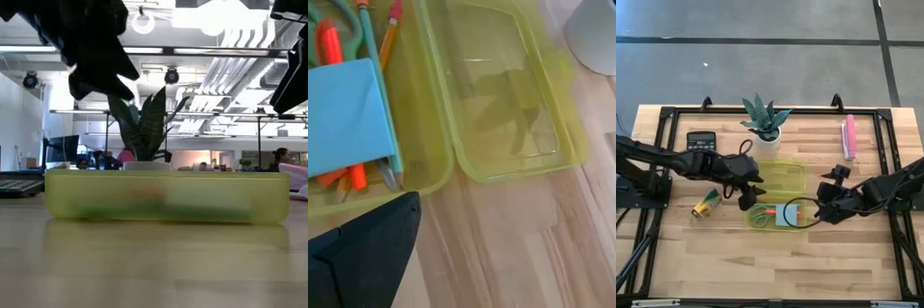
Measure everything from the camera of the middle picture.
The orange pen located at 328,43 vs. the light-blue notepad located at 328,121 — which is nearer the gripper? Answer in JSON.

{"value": "light-blue notepad"}

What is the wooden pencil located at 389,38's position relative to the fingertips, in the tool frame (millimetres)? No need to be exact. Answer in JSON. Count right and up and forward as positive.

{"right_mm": -110, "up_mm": 67, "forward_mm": 176}

